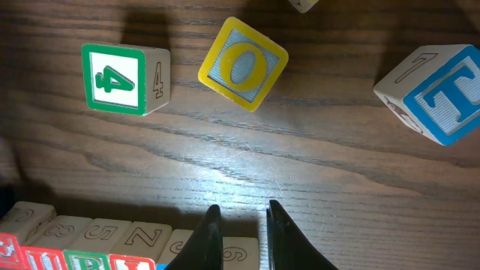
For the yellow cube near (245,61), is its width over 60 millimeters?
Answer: Nope
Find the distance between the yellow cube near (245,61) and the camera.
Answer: Roughly 10.0 centimeters
